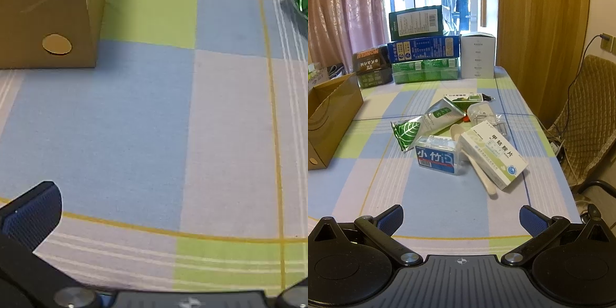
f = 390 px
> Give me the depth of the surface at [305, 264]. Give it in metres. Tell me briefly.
About 0.244 m from the camera.
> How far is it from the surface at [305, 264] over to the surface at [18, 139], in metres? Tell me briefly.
My estimate is 0.229 m.
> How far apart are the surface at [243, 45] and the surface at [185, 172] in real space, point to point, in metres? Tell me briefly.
It's about 0.147 m.
